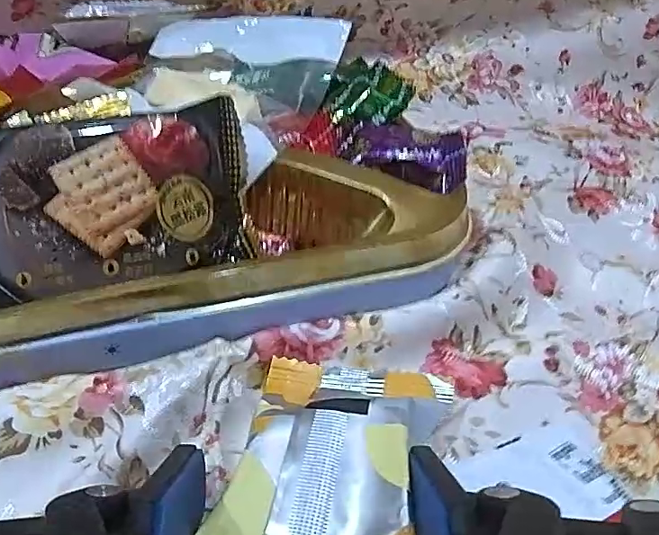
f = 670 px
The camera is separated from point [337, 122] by 9.5 inches.
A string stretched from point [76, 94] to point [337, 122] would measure 3.7 inches.
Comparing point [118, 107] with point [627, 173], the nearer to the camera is point [118, 107].
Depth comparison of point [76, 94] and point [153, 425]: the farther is point [76, 94].
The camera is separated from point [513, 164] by 12.1 inches.
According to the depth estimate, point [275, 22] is 10.1 inches from the camera.
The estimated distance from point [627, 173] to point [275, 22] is 7.3 inches.
